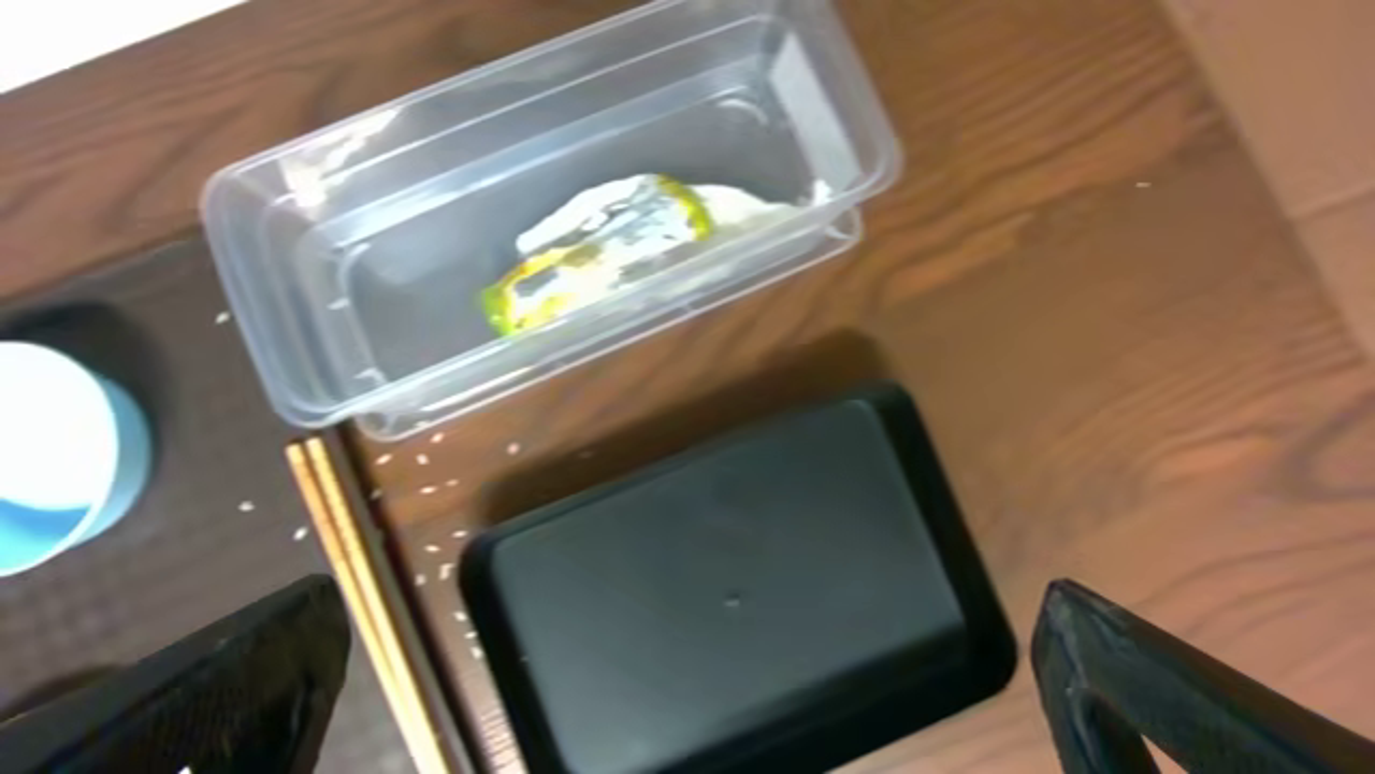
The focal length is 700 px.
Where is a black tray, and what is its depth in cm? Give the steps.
Location: (737, 613)
Edge pixels: (507, 706), (964, 531)
Size in pixels = √((964 − 507)² + (706 − 531)²) = 489 px
Actual size ≈ 27.6 cm
Depth = focal length × actual size ÷ size in pixels = 700 × 27.6 ÷ 489 = 39.5 cm
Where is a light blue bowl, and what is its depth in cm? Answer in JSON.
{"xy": [39, 529], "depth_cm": 38.6}
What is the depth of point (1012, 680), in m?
0.412
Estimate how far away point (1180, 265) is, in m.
0.448
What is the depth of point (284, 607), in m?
0.082
